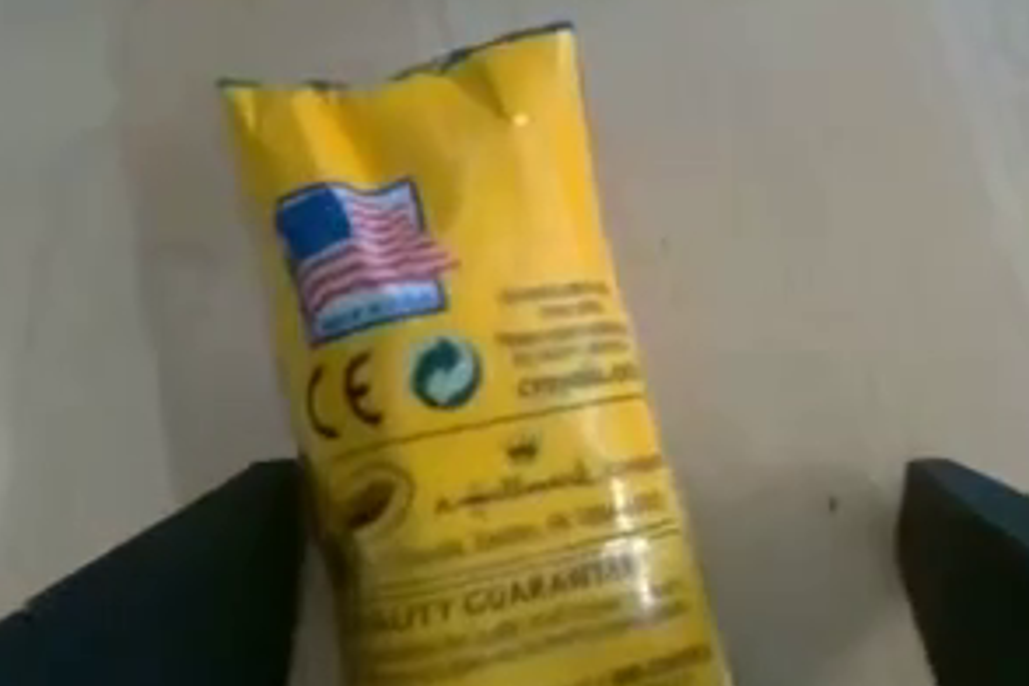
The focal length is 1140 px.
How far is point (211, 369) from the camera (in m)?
0.111
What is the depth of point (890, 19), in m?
0.119
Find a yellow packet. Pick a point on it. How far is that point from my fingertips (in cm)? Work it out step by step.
Where the fingertips would meet: pixel (626, 500), depth ≈ 10.9 cm
Yellow packet: pixel (498, 519), depth ≈ 8.6 cm
Forward = object depth − fingertip depth = 8.6 − 10.9 = -2.3 cm
Right of the fingertips ≈ -1.2 cm
Down from the fingertips ≈ -0.2 cm
Total distance = √(forward² + right² + down²) = √((-2.3)² + (-1.2)² + (-0.2)²) = 2.6 cm
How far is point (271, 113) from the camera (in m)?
0.093
